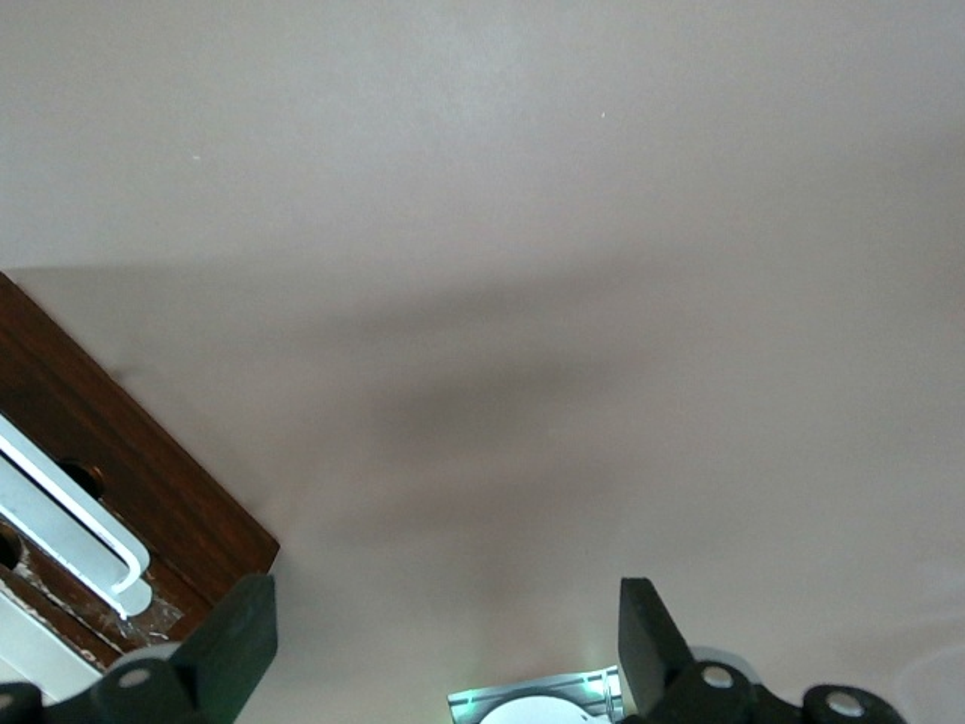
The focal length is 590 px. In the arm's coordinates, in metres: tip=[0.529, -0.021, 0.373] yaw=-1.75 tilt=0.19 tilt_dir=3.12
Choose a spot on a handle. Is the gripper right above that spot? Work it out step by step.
Handle: pixel (70, 522)
Going straight down, the gripper lands at: (457, 280)
Error right in the image ≈ -0.268 m
Error up in the image ≈ -0.130 m
Image right, in the arm's axes = (cos(yaw), sin(yaw)) = (cos(-1.75), sin(-1.75)) = (-0.178, -0.984)
Image up, in the arm's axes = (-sin(yaw), cos(yaw)) = (0.984, -0.178)
Move = error right * image right + error up * image up = -0.268 * (-0.178, -0.984) + (-0.130) * (0.984, -0.178) = (-0.080, 0.287) m
Target = tip + move = (0.529, -0.021) + (-0.080, 0.287) = (0.449, 0.266) m
Distance to move = sqrt((-0.080)^2 + 0.287^2) = 0.298 m
Lined up (within 0.02 m)? 0.298 >= 0.02, so no
